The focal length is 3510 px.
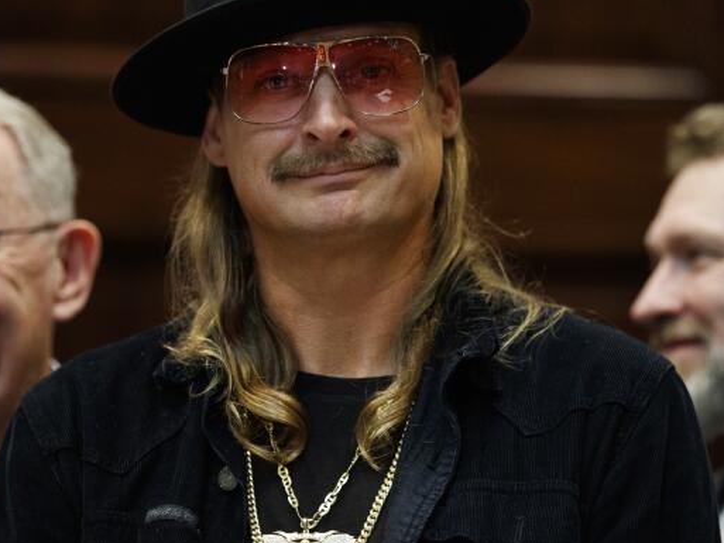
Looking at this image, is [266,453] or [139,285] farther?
[139,285]

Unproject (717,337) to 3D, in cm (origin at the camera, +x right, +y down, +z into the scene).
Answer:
(67, 12, 657)

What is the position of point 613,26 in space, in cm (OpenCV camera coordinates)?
(58, -56, 804)

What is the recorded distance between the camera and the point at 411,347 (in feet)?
15.2

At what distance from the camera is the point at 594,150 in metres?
8.00

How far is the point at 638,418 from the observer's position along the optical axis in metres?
4.40

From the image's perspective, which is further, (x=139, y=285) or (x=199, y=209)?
(x=139, y=285)

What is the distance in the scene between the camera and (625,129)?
8.00 m

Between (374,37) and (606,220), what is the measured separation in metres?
3.40

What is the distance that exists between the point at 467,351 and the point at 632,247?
11.4 feet

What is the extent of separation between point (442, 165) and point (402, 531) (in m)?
0.77

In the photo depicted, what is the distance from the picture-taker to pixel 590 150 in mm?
7996

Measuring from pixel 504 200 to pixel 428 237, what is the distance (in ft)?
10.0

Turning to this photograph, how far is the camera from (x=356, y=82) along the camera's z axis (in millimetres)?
4600

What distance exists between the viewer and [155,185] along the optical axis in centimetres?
774

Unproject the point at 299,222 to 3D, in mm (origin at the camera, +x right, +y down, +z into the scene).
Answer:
(-81, -64, 4550)

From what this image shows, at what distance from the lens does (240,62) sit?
15.3 ft

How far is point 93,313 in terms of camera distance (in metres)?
7.74

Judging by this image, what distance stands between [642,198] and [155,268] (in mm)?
1128

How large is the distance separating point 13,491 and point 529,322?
2.34 ft
